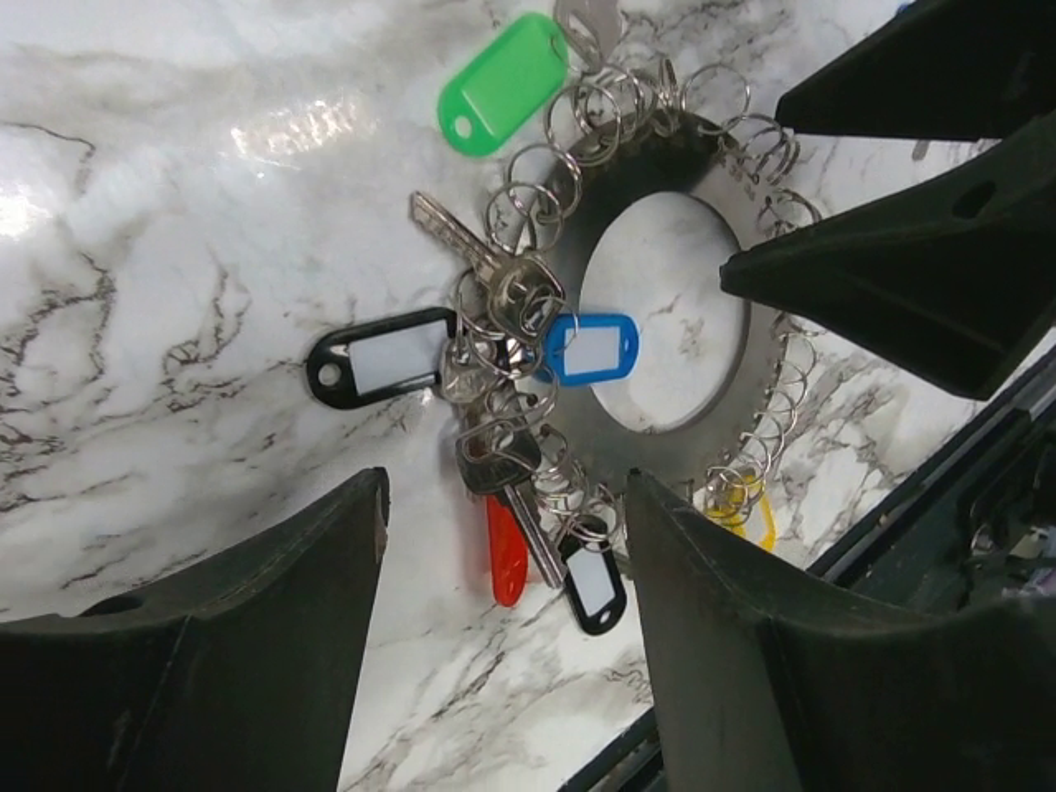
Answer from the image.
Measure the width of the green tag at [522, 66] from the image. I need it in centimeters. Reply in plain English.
Approximately 2.2 cm.
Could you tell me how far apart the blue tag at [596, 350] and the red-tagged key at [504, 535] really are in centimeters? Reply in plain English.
Roughly 6.7 cm in a straight line.
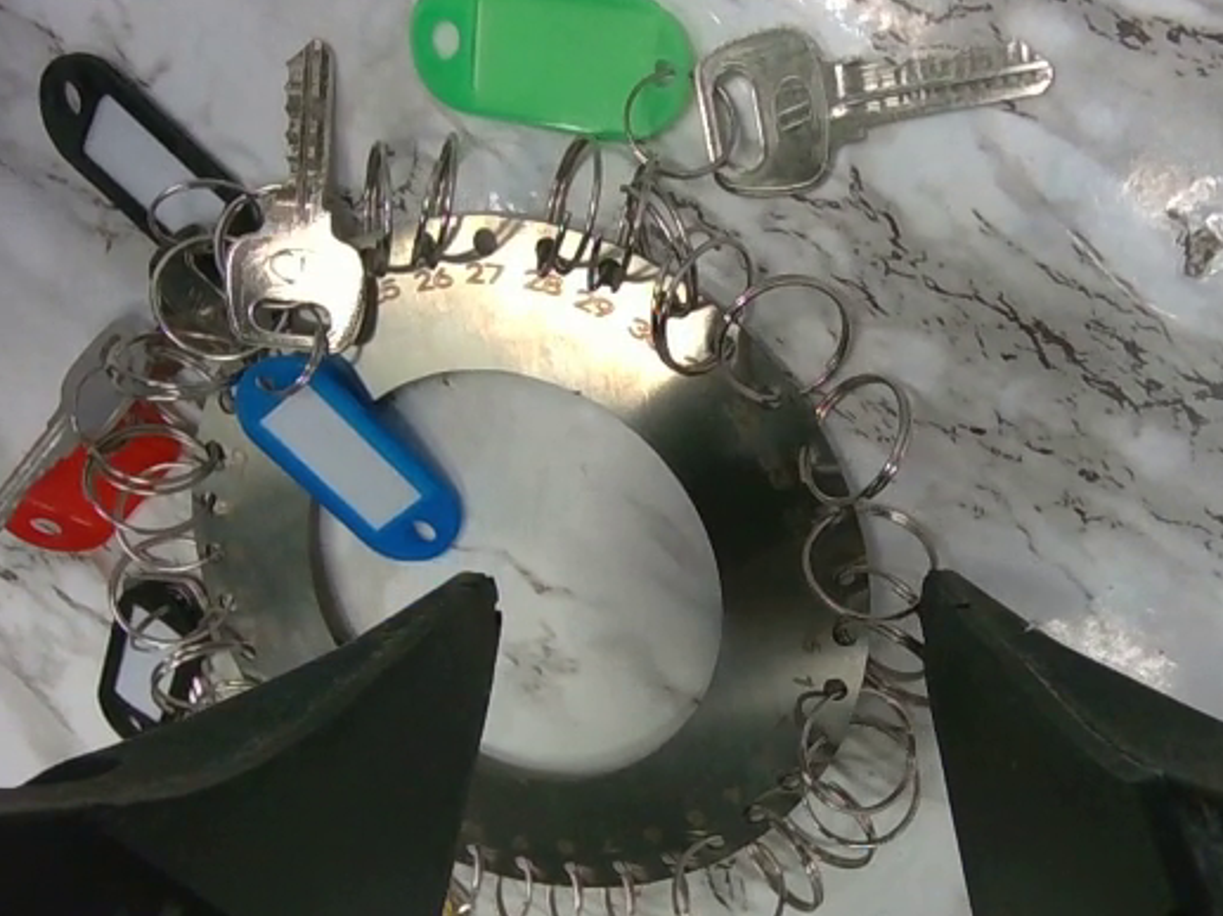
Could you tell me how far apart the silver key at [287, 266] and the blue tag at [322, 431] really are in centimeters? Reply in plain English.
Roughly 3.1 cm in a straight line.
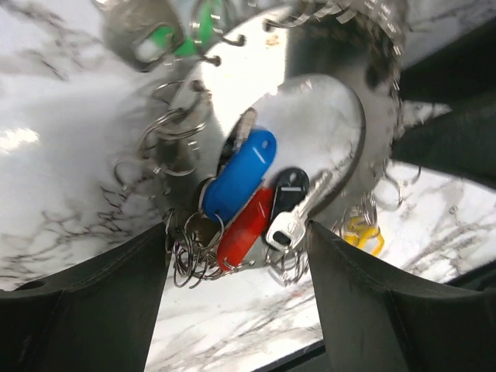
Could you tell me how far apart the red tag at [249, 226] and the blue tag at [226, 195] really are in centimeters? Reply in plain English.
Roughly 2.2 cm in a straight line.
